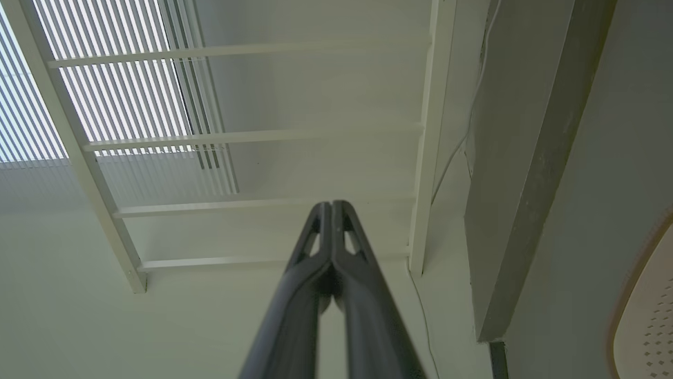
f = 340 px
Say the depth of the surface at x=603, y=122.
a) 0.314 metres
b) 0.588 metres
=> b
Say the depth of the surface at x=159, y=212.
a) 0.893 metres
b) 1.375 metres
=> a
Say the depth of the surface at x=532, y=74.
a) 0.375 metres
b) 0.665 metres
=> b
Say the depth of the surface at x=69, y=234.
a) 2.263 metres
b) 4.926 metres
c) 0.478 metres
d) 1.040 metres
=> d
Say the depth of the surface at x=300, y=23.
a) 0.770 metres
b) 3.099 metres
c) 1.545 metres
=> a
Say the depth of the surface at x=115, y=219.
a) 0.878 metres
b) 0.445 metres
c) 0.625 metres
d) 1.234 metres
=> a
